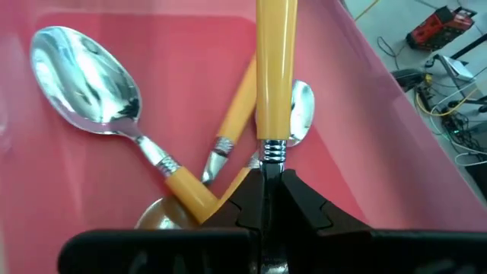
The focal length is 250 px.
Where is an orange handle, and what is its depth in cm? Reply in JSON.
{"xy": [276, 11], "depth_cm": 10.1}
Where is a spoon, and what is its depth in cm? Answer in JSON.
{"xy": [88, 87], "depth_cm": 13.3}
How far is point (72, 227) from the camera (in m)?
0.117
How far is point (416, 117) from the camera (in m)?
0.169
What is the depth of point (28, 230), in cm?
11.0
